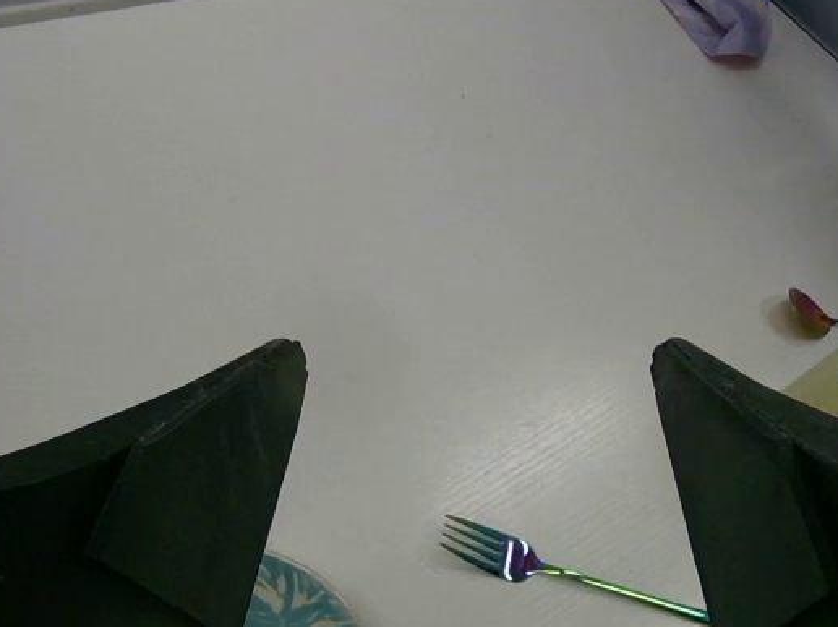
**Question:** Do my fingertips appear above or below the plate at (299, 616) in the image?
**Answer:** The fingertips appear above the plate at (299, 616) in the image.

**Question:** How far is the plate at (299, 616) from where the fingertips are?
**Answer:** Around 9.6 inches to the plate at (299, 616).

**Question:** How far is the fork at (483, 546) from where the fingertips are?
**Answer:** Around 9.8 inches to the fork at (483, 546).

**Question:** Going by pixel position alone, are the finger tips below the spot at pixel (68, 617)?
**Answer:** No.

